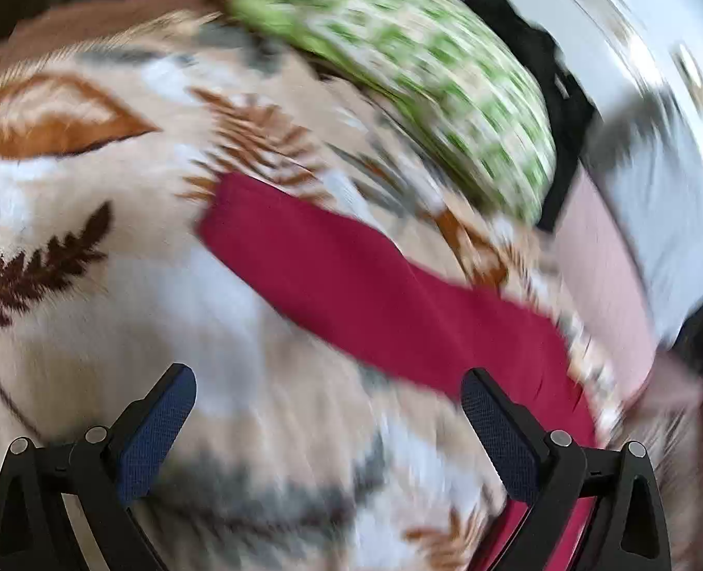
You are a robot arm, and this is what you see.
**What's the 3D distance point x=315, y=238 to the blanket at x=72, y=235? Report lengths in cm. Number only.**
15.0

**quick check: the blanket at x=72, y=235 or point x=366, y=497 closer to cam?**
blanket at x=72, y=235

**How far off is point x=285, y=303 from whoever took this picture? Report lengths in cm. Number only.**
17.9

